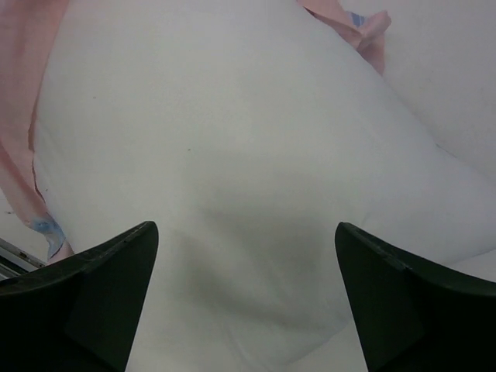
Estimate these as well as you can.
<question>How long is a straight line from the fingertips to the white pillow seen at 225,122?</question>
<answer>About 7.3 cm.</answer>
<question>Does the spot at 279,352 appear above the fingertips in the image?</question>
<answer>No.</answer>
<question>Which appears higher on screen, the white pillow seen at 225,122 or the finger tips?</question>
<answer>The white pillow seen at 225,122.</answer>
